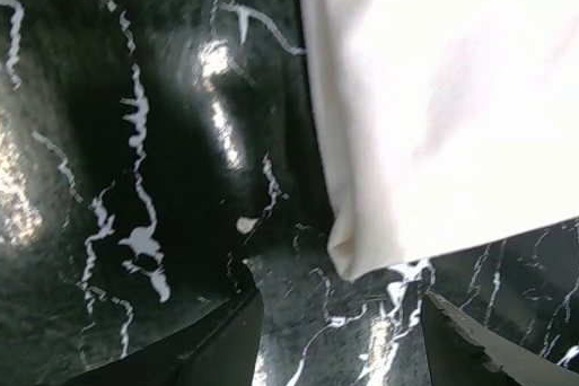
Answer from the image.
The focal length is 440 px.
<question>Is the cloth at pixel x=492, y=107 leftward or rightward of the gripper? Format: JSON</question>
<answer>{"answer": "right"}</answer>
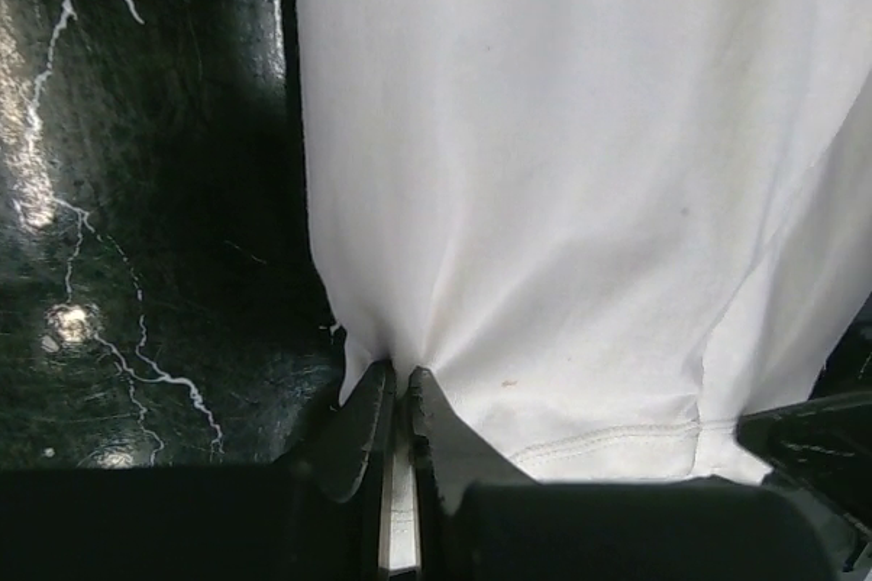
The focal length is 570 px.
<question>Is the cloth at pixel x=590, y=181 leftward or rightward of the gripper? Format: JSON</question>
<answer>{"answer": "right"}</answer>
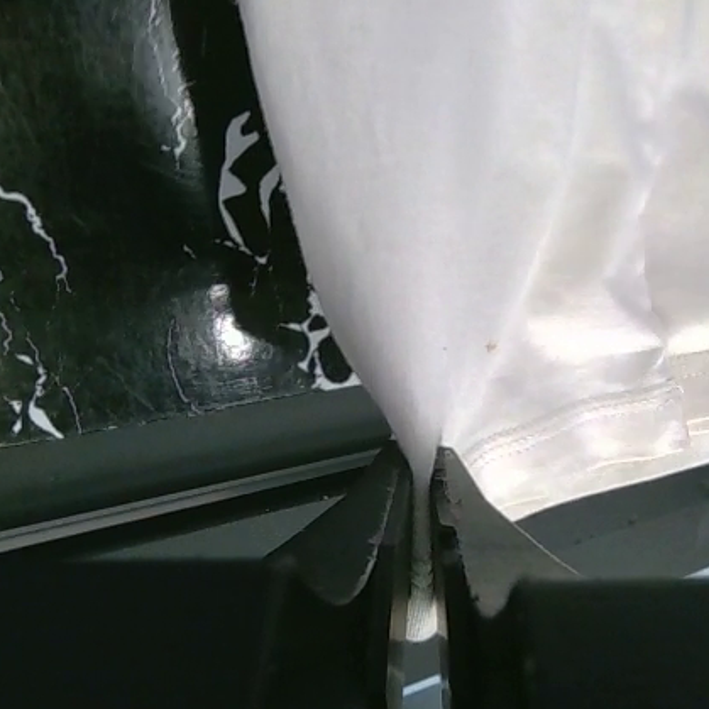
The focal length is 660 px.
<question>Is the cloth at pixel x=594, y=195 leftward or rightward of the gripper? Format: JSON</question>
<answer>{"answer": "right"}</answer>
